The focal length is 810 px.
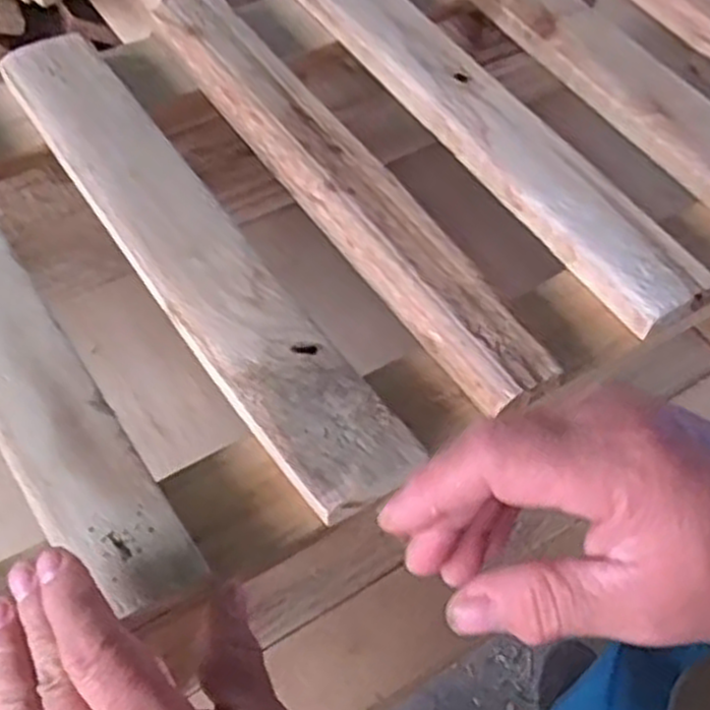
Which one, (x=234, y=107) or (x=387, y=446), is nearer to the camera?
(x=387, y=446)

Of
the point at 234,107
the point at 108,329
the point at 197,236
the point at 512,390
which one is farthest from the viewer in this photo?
the point at 108,329

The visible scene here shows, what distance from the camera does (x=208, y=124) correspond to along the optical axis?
0.545 m

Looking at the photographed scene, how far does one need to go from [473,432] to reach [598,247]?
0.236 m

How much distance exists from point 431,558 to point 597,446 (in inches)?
3.22

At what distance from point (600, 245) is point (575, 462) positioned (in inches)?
9.54

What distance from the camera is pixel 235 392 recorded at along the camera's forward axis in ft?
1.254

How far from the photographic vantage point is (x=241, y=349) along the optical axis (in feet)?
1.287

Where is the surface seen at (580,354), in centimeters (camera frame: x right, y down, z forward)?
(11.7, 0.2, 42.5)

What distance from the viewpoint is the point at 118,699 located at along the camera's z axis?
10.16 inches

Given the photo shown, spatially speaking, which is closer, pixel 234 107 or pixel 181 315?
pixel 181 315

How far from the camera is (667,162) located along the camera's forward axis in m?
0.516

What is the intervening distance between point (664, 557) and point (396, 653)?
21.9 cm

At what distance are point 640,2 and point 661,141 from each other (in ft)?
0.502

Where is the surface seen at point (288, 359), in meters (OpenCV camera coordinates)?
(-0.031, 0.005, 0.390)

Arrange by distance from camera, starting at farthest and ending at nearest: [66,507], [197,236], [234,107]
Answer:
[234,107], [197,236], [66,507]

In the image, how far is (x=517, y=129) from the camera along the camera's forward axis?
50.9 cm

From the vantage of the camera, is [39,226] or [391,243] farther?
[39,226]

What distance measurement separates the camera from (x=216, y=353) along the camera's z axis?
0.393 meters

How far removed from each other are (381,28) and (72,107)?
19.8cm

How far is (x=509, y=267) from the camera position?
64.6cm

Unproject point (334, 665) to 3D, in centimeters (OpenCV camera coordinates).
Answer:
(-1.1, 16.9, 41.9)

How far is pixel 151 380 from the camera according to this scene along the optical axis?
54.9 centimetres
